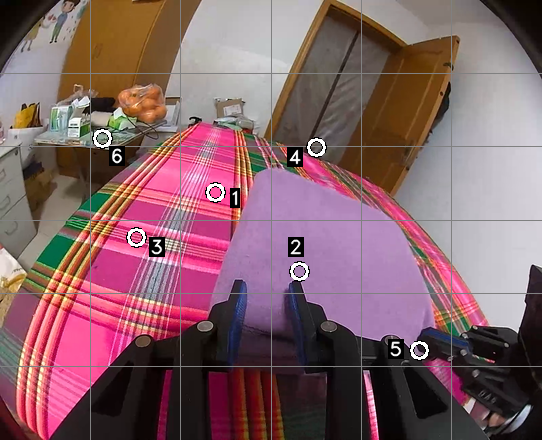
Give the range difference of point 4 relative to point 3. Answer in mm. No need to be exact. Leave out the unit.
1819

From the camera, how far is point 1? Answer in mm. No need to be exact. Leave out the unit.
258

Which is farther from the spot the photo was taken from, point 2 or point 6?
point 6

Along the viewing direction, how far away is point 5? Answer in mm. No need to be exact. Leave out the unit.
134

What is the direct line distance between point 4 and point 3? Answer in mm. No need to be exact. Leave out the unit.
2108

